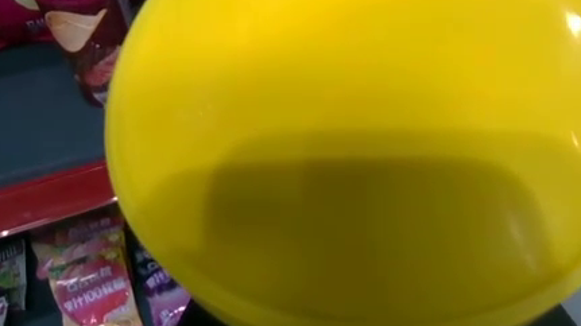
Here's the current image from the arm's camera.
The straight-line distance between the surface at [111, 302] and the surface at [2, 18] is 43.9 cm.
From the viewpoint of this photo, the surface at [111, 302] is 70.8 cm away.
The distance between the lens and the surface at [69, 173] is 38.5 cm.
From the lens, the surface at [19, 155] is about 39.3 cm away.
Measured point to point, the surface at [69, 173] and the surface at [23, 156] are 4.4 cm apart.
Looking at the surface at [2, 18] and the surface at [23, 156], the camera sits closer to the surface at [23, 156].
